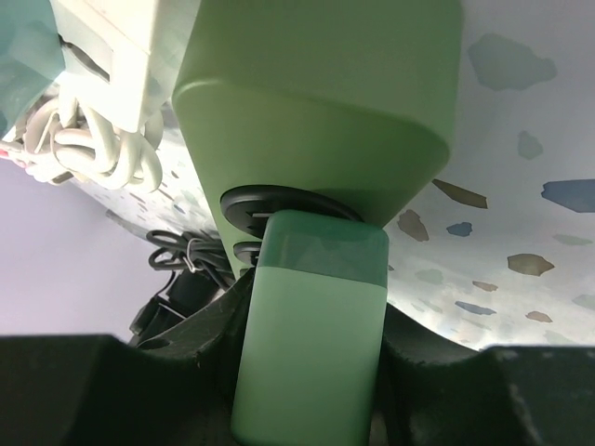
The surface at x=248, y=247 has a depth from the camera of 11 cm.
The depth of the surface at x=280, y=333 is 7 cm.
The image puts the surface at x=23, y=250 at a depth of 61 cm.
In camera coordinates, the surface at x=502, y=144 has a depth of 8 cm.
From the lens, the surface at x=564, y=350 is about 3 cm away.
